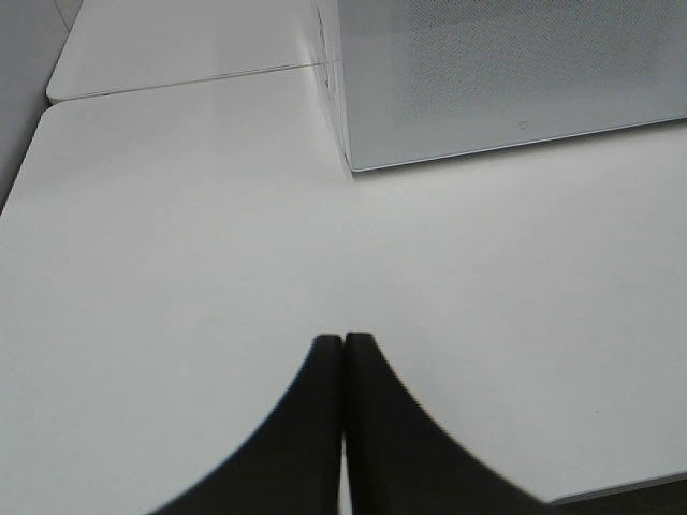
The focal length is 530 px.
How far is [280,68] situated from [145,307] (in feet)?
1.320

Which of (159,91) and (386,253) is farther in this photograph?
(159,91)

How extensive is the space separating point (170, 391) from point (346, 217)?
0.224 m

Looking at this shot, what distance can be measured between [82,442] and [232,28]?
641mm

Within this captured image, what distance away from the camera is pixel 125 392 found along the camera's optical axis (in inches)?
16.31

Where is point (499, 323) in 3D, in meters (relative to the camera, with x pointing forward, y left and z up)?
(0.427, -0.127, -0.072)

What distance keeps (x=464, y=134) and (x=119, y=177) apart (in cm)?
37.9

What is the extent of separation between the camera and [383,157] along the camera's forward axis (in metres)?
0.537

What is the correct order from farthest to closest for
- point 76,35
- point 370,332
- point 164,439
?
1. point 76,35
2. point 370,332
3. point 164,439

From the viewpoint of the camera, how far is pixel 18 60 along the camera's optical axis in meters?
0.687

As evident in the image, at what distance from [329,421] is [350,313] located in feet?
1.200

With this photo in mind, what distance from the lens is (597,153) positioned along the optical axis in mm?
555

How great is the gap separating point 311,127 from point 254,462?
58.4cm

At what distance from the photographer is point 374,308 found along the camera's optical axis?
0.447 meters

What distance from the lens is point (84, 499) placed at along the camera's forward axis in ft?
1.187

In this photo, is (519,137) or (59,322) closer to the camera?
(59,322)

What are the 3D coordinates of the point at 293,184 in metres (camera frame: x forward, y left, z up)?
(0.565, 0.051, 0.054)

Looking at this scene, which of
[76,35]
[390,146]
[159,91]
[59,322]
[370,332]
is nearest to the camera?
[370,332]

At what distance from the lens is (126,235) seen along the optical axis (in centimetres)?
53.2

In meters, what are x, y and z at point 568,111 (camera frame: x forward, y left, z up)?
(0.530, -0.225, 0.122)

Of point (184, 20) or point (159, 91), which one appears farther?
point (184, 20)

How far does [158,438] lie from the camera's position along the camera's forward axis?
1.268 ft

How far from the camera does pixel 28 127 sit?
0.681 metres
